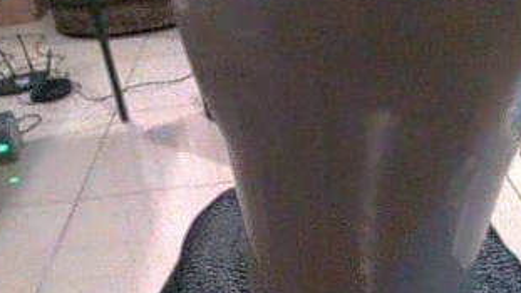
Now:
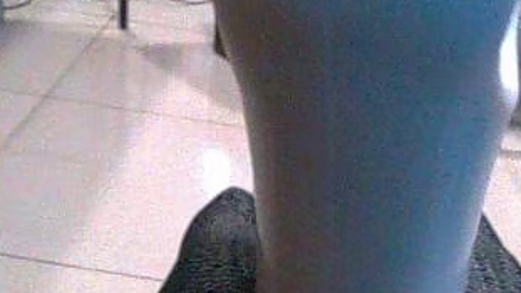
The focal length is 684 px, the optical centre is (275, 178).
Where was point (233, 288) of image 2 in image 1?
on the gripper
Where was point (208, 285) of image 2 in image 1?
on the gripper
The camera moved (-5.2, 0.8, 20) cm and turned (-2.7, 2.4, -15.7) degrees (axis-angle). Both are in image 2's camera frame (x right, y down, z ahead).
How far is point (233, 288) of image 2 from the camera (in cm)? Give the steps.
In image 1: it moves with the camera, so can't triangulate
Depth: about 6.6 cm
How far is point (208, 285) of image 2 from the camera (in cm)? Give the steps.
In image 1: it moves with the camera, so can't triangulate
Depth: about 6.6 cm
